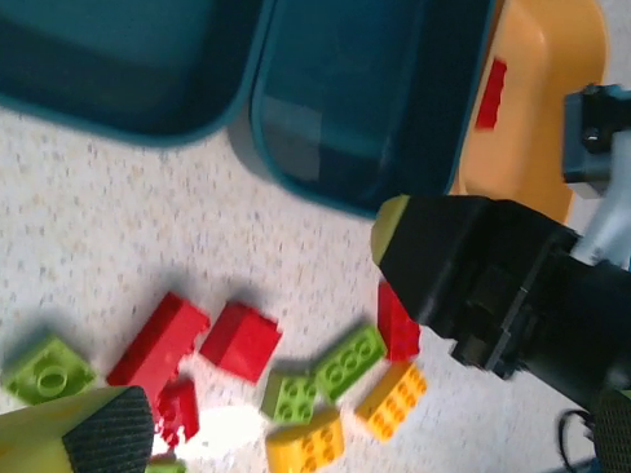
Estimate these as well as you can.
Relative to the gripper, the green lego near (48, 372) is on the left.
Along the gripper's pointing direction, the green lego near (48, 372) lies ahead of the fingertips by 125 millimeters.
For alignment with the dark teal bin near (344, 23), the direction of travel is left.
